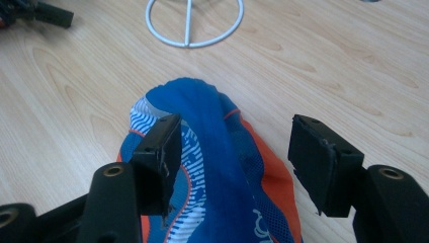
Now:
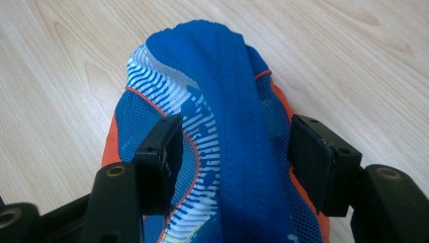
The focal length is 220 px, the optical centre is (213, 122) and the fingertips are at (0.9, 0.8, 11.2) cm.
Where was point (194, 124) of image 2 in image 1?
[185, 153]
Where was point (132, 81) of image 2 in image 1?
[134, 125]
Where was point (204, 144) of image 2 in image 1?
[193, 168]
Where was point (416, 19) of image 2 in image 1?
[341, 66]
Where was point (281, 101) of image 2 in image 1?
[250, 132]
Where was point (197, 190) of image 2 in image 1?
[190, 205]
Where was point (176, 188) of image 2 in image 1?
[173, 207]
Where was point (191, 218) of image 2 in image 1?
[187, 226]
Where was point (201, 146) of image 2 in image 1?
[191, 171]
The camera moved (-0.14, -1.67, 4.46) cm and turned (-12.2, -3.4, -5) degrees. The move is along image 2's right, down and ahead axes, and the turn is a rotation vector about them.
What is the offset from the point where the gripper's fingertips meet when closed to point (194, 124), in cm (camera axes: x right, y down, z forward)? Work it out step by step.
In image 1: (185, 153)
Lens distortion: small
Corrected for the turn = (185, 153) rotated by (12.2, 3.4, 5) degrees = (198, 104)
Shift in y = 104 - 124 = -20 px
Pixels from centre = 104 - 122 = -18 px
Depth = (focal length × move down - pixels from centre × move ahead) / shift = (220 × (-1.67) - (-18) × 4.46) / (-20) = (-367.4 - (-80.28)) / (-20) = -287.12 / (-20) = 14.4 cm
Right of the camera = (x - centre x) × depth / focal length = (194 - 213) × 14.4 / 220 = -1.2 cm
Down from the camera = (y - centre y) × depth / focal length = (124 - 122) × 14.4 / 220 = 0.1 cm
From the fingertips = (right, down, depth) - fingertips = (-1.2, 0.1, 14.4) - (0.9, 0.8, 11.2) = (-2.1, -0.7, 3.2) cm
Would the fingertips close on that exact spot? no
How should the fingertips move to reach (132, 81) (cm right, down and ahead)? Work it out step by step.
In image 1: (134, 125)
Lens distortion: small
Corrected for the turn = (134, 125) rotated by (12.2, 3.4, 5) degrees = (149, 72)
Shift in x = 149 - 132 = 17 px
Pixels from centre = 149 - 213 = -64 px
Depth = (focal length × move right - pixels from centre × move ahead) / shift = (220 × (-0.14) - (-64) × 4.46) / 17 = (-30.8 - (-285.44)) / 17 = 254.64 / 17 = 15.0 cm
Right of the camera = (x - centre x) × depth / focal length = (132 - 213) × 15.0 / 220 = -5.5 cm
Down from the camera = (y - centre y) × depth / focal length = (81 - 122) × 15.0 / 220 = -2.8 cm
From the fingertips = (right, down, depth) - fingertips = (-5.5, -2.8, 15.0) - (0.9, 0.8, 11.2) = (-6.4, -3.6, 3.8) cm
Would the fingertips close on that exact spot? no
